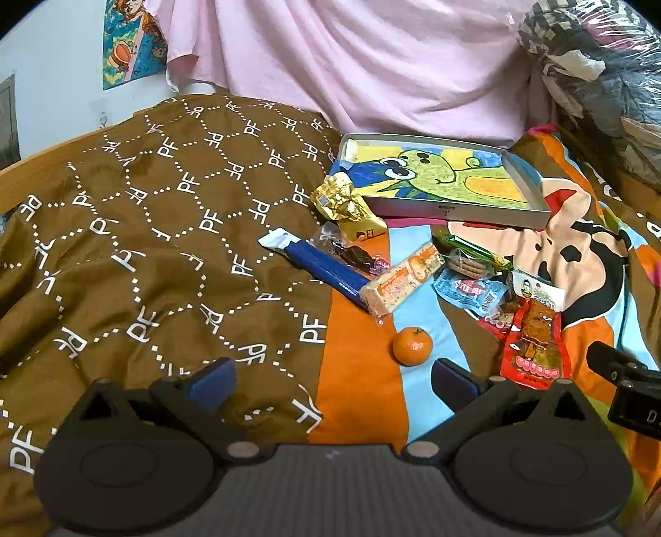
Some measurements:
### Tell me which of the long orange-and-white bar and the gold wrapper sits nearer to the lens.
the long orange-and-white bar

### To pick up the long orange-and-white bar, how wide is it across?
37 mm

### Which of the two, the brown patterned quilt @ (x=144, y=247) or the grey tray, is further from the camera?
the grey tray

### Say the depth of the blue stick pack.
362 mm

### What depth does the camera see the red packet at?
261 mm

